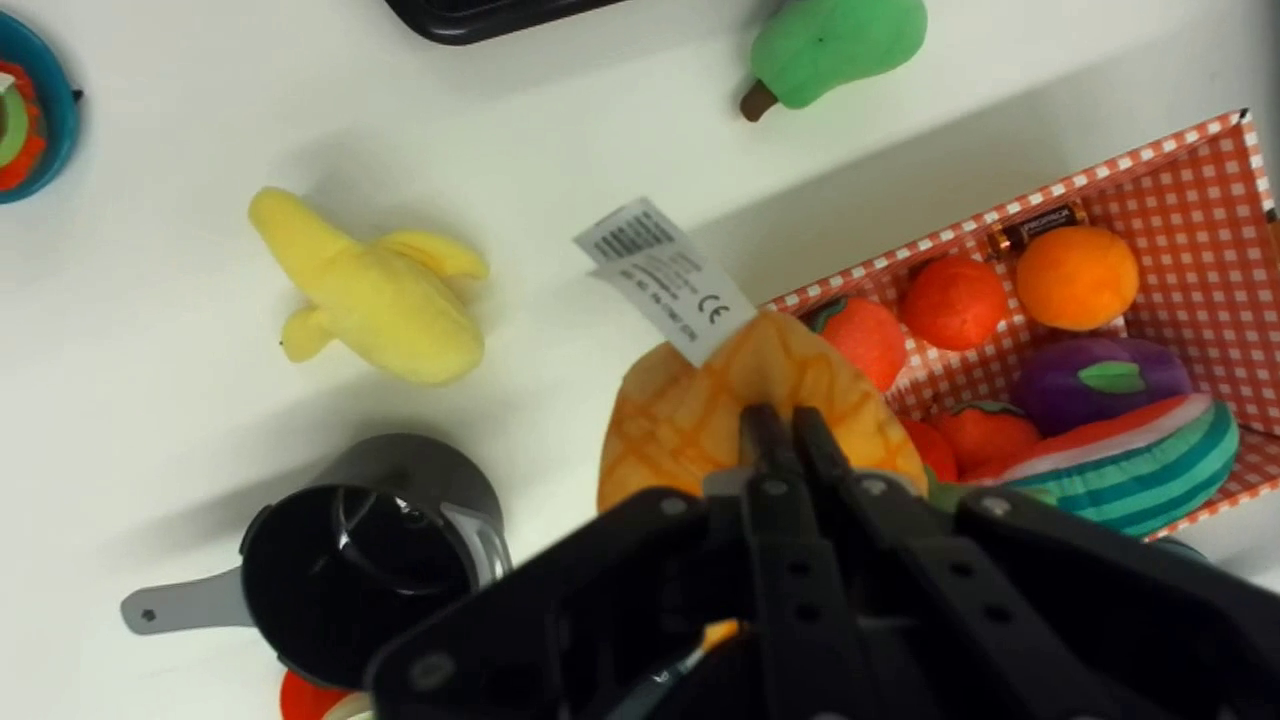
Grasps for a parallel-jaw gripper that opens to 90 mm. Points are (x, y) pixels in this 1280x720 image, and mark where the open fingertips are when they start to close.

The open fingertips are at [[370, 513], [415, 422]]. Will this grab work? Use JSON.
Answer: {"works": true}

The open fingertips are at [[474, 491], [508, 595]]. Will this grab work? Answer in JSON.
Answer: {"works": false, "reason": "finger_hits_object"}

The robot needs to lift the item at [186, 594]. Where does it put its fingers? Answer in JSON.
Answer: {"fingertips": [[295, 445], [357, 503]]}

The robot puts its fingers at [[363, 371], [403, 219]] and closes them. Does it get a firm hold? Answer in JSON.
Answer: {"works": true}

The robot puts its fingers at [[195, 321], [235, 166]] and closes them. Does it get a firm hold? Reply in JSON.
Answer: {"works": false, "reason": "misses"}

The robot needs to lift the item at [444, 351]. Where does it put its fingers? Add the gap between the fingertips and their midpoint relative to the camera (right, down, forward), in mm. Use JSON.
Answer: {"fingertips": [[371, 384], [382, 211]], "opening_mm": 90, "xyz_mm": [-137, -32, 378]}

